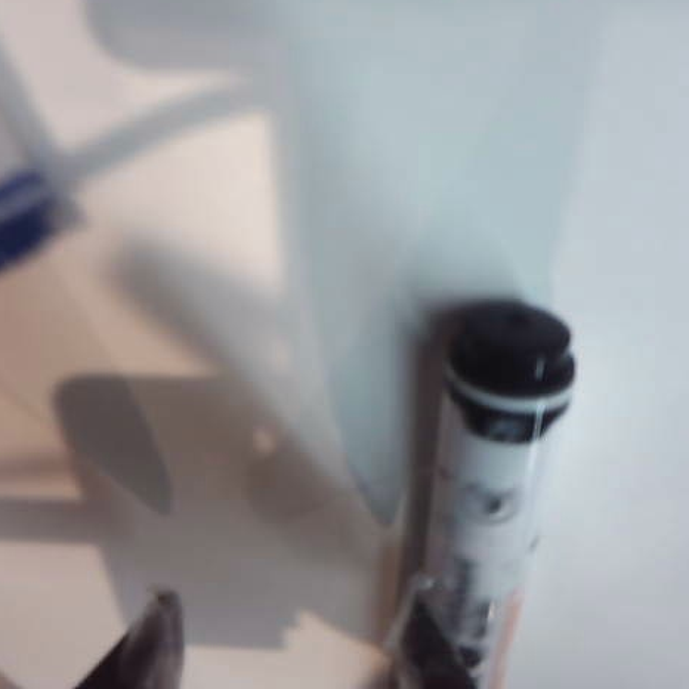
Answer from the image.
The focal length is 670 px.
in-plane offset from the gripper's centerline to the black marker @ (501, 436): right by 27 millimeters, up by 28 millimeters
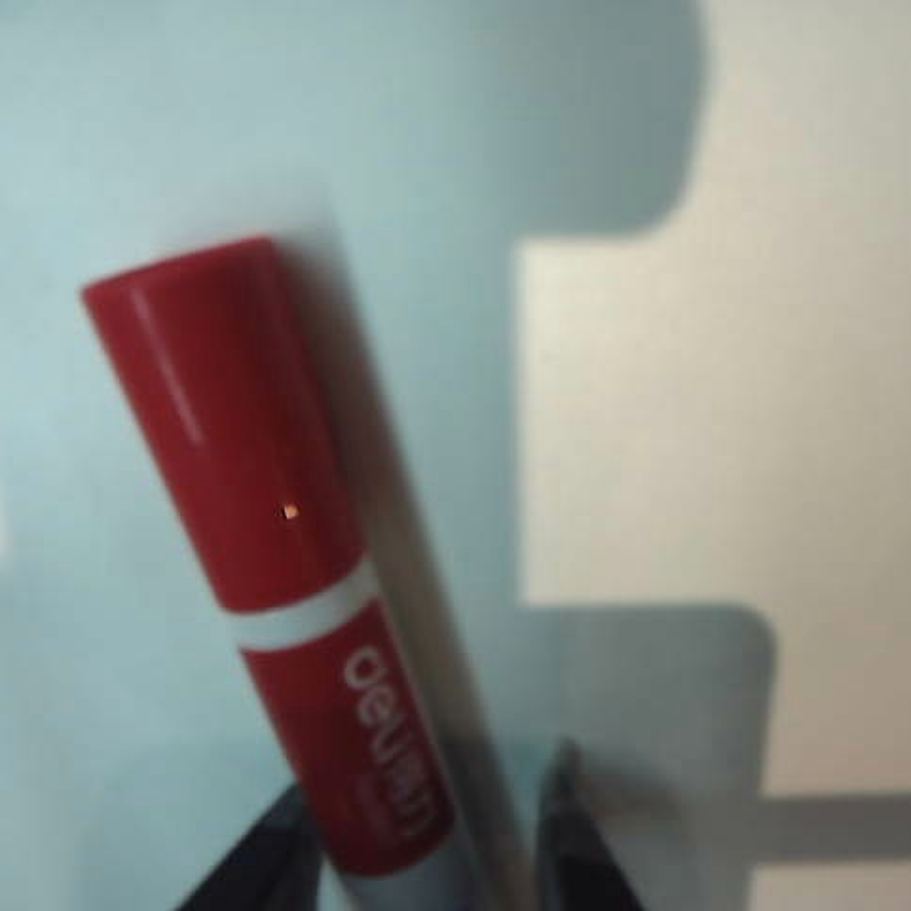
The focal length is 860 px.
in-plane offset from the gripper's centerline to the red barrel @ (281, 572): left by 11 millimeters, up by 34 millimeters
